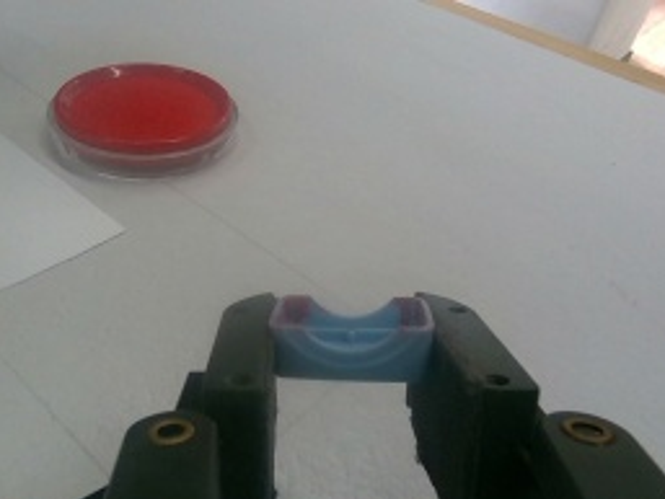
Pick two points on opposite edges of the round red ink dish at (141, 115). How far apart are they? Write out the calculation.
Physical span ≈ 7.5 cm
Edge pixels: (50, 120), (234, 120)
Span in the image = 234 - 50 = 184 px
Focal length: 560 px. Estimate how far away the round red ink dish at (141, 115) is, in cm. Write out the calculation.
Depth = focal length * physical span / span in the image = 560 * 7.5 / 184 = 22.8 cm
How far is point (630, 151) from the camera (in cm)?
28.9
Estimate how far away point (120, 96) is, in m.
0.249
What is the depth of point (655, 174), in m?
0.276
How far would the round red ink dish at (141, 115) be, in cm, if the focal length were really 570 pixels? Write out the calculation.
Depth = focal length * physical span / span in the image = 570 * 7.5 / 184 = 23.2 cm
